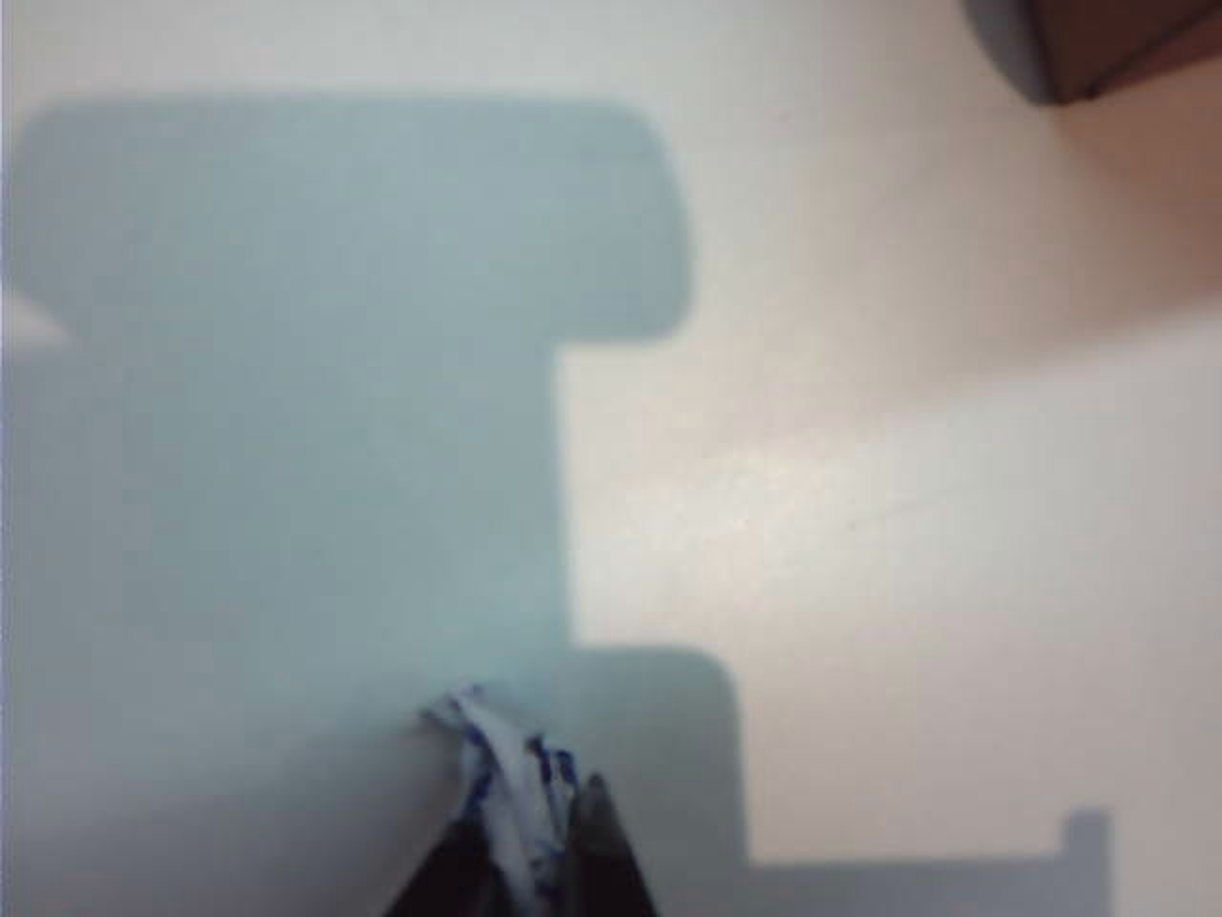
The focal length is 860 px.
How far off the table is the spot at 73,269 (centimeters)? 0.0 centimeters
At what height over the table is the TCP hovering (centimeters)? 1.9 centimeters
